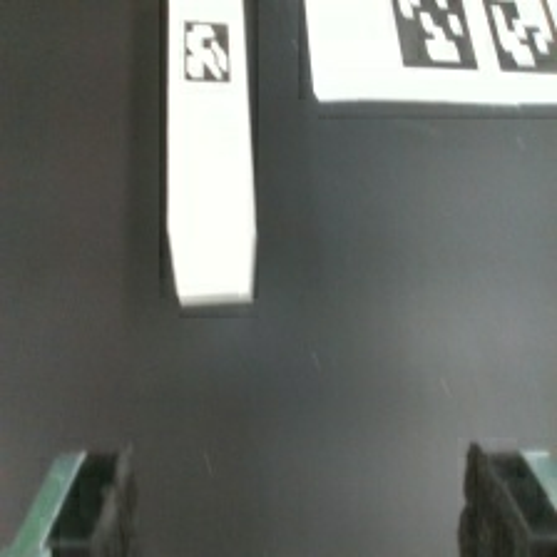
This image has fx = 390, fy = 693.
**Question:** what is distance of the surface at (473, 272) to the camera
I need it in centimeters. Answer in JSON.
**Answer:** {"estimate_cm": 19}

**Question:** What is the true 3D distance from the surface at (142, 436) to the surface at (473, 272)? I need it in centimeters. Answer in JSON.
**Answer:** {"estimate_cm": 16}

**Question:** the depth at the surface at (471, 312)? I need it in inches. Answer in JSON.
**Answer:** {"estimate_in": 7}

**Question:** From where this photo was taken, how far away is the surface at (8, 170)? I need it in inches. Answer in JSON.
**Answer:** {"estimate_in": 7}

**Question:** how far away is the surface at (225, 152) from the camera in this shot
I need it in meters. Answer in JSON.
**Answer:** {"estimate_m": 0.16}

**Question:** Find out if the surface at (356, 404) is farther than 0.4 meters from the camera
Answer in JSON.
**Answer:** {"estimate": false}

